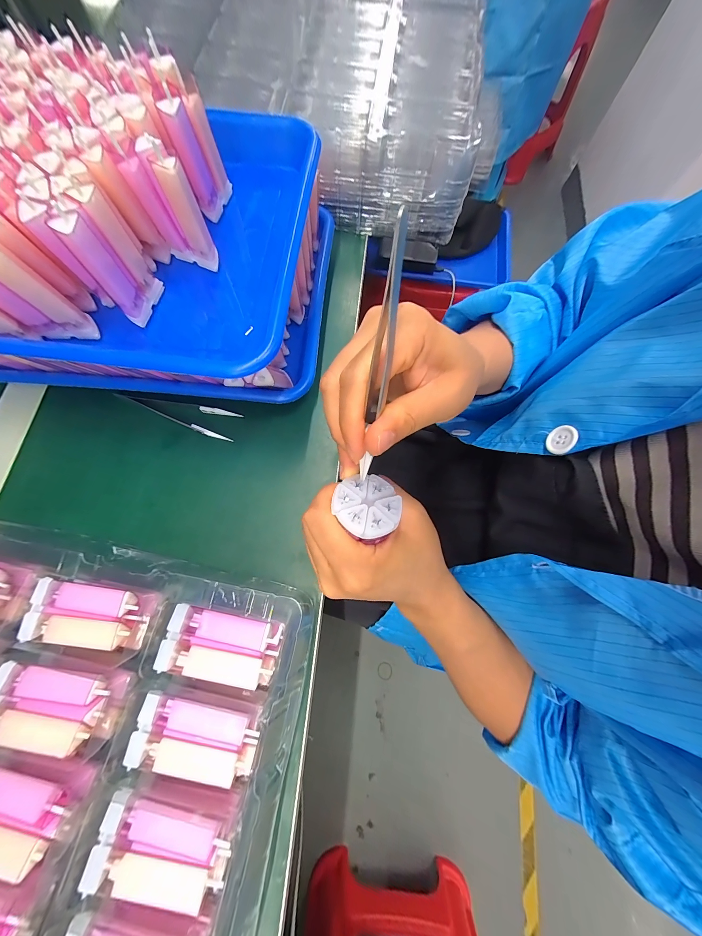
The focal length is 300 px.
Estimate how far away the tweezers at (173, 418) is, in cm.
28.0
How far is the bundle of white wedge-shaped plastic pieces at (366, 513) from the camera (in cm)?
17.2
